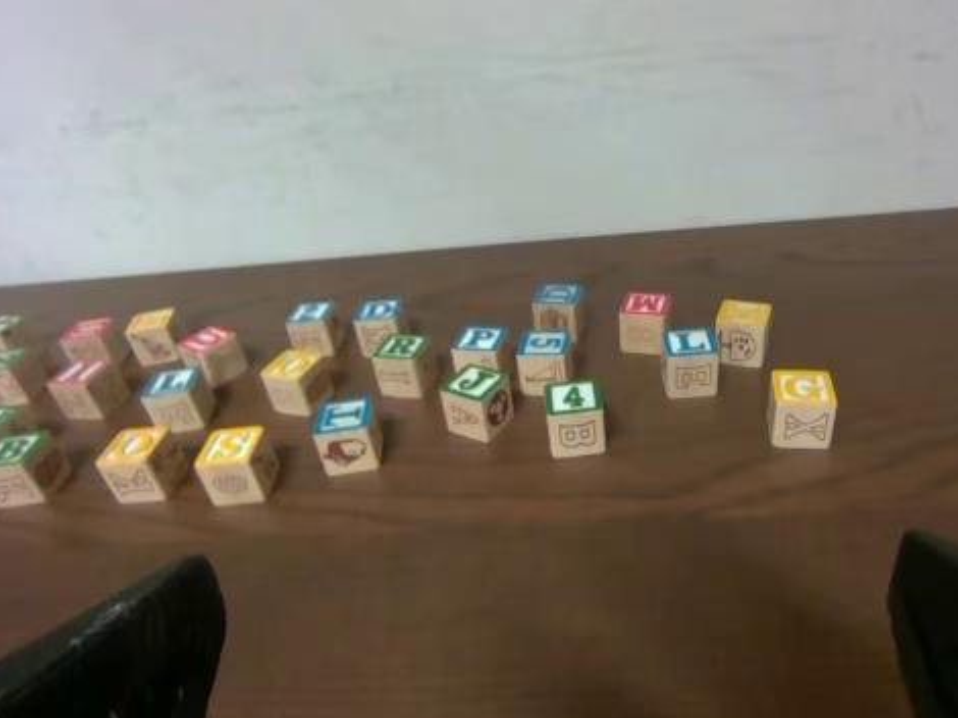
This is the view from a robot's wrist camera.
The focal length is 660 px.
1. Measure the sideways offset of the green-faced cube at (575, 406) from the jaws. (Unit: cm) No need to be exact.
Right: 2 cm.
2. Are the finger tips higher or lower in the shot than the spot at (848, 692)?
Higher.
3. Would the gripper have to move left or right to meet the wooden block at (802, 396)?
Right.
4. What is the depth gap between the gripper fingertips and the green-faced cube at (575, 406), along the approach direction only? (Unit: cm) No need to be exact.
~24 cm.
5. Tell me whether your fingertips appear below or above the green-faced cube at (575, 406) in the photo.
Below.
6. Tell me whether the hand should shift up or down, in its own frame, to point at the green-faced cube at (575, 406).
Down.
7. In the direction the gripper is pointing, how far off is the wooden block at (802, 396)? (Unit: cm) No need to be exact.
~23 cm.
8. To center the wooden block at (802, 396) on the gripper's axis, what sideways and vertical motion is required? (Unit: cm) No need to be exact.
Right: 13 cm, then down: 9 cm.
